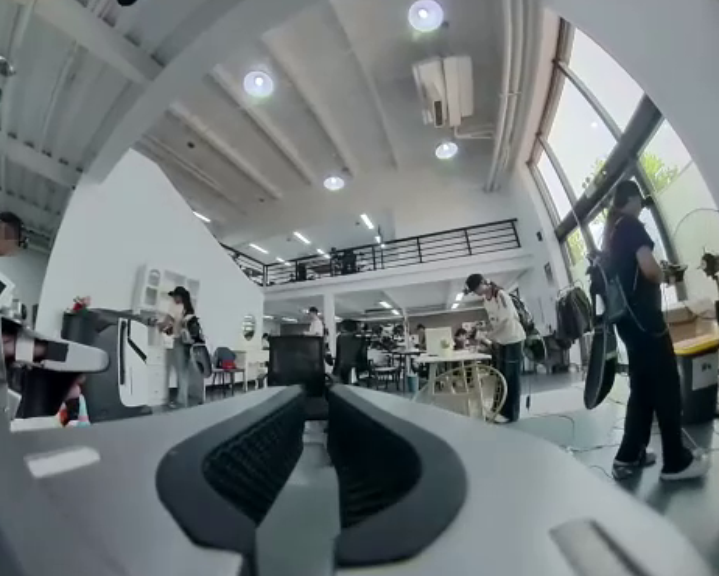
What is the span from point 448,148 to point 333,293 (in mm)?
4285

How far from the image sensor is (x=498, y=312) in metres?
2.288

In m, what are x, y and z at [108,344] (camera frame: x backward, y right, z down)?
(-1.194, -1.912, 0.495)

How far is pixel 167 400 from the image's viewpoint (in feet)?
7.094

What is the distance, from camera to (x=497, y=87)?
3534 millimetres

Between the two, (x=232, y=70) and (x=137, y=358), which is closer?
(x=137, y=358)

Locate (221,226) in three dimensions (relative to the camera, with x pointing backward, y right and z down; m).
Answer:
(-7.512, -5.016, -2.246)

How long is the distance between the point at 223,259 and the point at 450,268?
15.683ft

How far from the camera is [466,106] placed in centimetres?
368.3

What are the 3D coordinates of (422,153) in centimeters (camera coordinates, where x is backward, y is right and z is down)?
(-566.5, 175.4, -349.1)

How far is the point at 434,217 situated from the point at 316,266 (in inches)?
139.45

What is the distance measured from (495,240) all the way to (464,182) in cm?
172.9

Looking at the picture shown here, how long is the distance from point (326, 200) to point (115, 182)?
217.30 inches

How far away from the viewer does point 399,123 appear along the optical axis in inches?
188.18

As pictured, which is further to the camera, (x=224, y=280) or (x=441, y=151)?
(x=441, y=151)

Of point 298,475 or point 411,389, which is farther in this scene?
point 411,389

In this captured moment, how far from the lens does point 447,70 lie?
2.965m

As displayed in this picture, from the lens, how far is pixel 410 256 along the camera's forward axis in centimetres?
585.4

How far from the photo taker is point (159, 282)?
8.284 ft

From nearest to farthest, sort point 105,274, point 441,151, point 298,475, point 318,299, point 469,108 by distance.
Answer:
1. point 298,475
2. point 105,274
3. point 469,108
4. point 441,151
5. point 318,299

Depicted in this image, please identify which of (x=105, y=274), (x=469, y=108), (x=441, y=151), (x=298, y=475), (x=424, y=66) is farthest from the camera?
(x=441, y=151)

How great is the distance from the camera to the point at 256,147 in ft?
16.186

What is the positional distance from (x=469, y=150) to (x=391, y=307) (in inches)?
199.82
